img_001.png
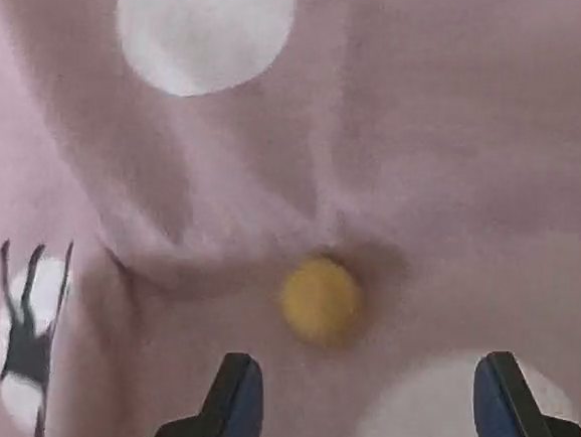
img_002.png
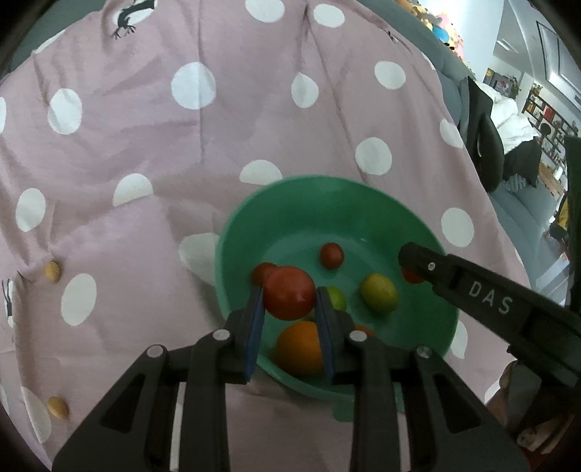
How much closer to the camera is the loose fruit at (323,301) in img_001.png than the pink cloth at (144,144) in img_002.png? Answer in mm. 56 mm
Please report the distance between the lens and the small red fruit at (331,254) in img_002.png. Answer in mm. 235 mm
